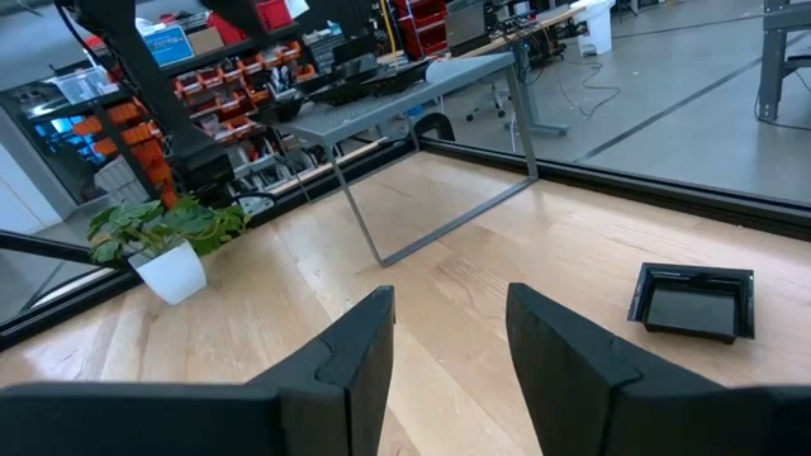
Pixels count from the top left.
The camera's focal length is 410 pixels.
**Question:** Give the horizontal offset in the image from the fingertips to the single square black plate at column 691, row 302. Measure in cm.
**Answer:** I'd say 17.5 centimetres right.

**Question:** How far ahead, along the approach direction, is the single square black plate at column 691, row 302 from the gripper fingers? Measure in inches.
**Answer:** Approx. 5.4 inches.

